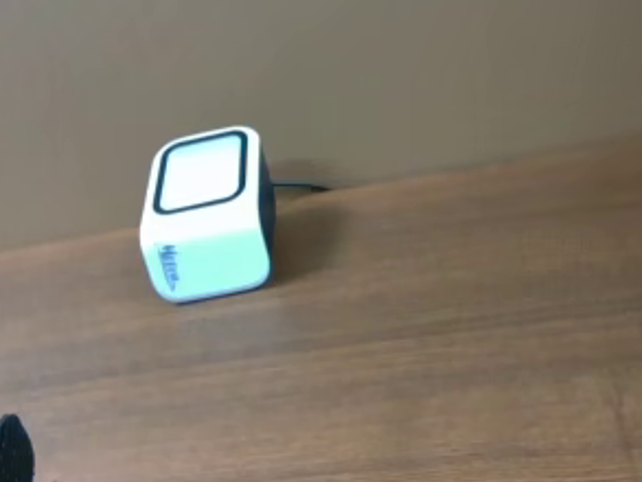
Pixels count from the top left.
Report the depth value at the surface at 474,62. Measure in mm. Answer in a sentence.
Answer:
The range from the camera to the surface at 474,62 is 576 mm.
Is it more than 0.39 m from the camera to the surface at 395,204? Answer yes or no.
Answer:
Yes
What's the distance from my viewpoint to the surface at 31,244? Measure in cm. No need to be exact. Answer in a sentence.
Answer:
The camera sees the surface at 31,244 at a depth of 72 cm.
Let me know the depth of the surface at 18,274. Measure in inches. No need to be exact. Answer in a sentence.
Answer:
The distance between the lens and the surface at 18,274 is 26 in.
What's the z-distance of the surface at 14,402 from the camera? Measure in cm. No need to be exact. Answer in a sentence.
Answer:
The surface at 14,402 sits 48 cm from the camera.
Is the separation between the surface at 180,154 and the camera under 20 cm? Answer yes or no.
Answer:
No
